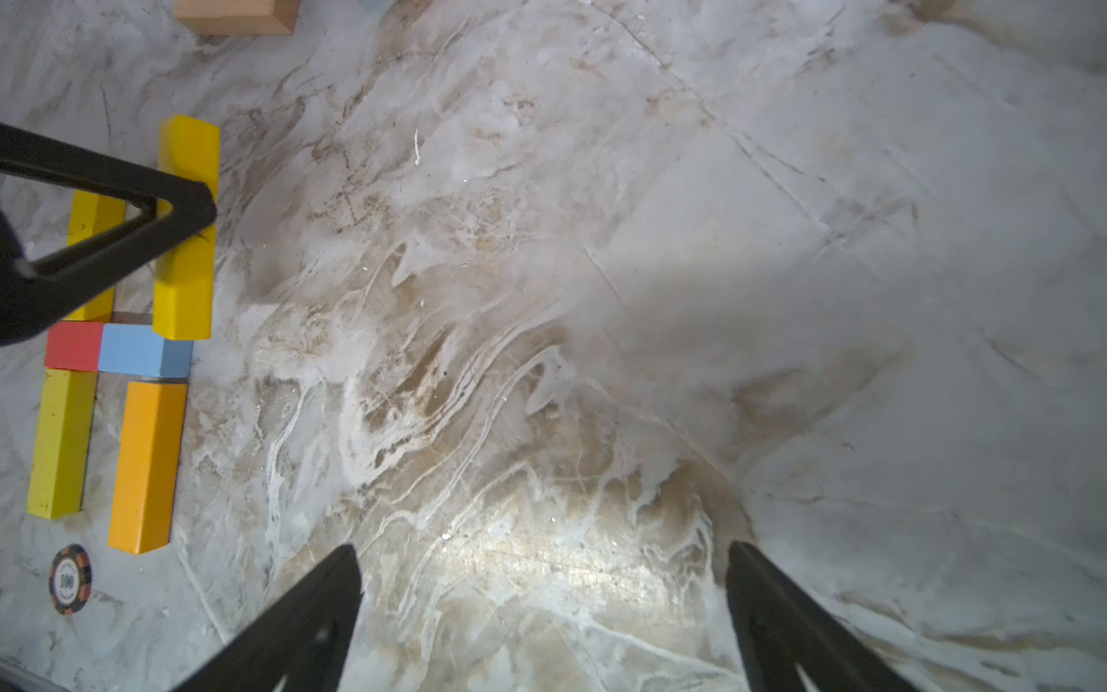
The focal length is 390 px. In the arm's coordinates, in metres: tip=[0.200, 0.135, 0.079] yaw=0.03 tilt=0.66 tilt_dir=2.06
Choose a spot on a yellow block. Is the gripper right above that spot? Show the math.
Yellow block: at (144, 477)
Spot straight below the gripper: (601, 496)
Offset right in the picture ≈ -0.258 m
Offset up in the picture ≈ -0.007 m (measured in the arm's xy plane; from this camera angle, the point appears above the landing spot)
Picture right, in the arm's axes = (cos(yaw), sin(yaw)) = (cos(0.03), sin(0.03)) = (1.000, 0.030)
Picture up, in the arm's axes = (-sin(yaw), cos(yaw)) = (-0.030, 1.000)
Move = offset right × picture right + offset up × picture up = -0.258 × (1.000, 0.030) + (-0.007) × (-0.030, 1.000) = (-0.258, -0.015) m
Target = tip + move = (0.200, 0.135) + (-0.258, -0.015) = (-0.058, 0.120) m
Length of the move = √((-0.258)² + (-0.015)²) = 0.258 m
Lined up (within 0.02 m)? 0.258 ≥ 0.02, so no
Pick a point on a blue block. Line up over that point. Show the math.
Blue block: at (136, 352)
Spot straight below the gripper: (601, 496)
Offset right in the picture ≈ -0.274 m
Offset up in the picture ≈ 0.060 m
Picture right, in the arm's axes = (cos(yaw), sin(yaw)) = (cos(0.03), sin(0.03)) = (1.000, 0.030)
Picture up, in the arm's axes = (-sin(yaw), cos(yaw)) = (-0.030, 1.000)
Move = offset right × picture right + offset up × picture up = -0.274 × (1.000, 0.030) + 0.060 × (-0.030, 1.000) = (-0.276, 0.052) m
Target = tip + move = (0.200, 0.135) + (-0.276, 0.052) = (-0.076, 0.187) m
Length of the move = √((-0.276)² + 0.052²) = 0.281 m
Already lined up (within 0.02 m)? 0.281 ≥ 0.02, so no
